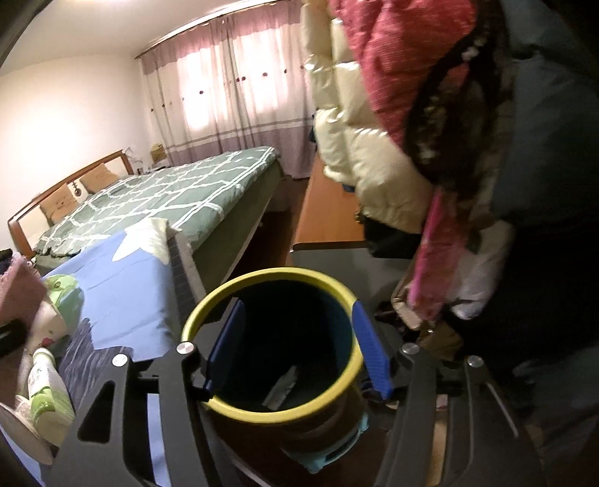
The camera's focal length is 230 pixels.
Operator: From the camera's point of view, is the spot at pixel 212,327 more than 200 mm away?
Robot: No.
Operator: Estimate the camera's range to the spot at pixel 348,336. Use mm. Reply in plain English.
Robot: Looks like 288 mm.
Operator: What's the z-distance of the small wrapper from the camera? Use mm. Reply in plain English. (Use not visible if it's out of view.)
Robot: It's 398 mm away.
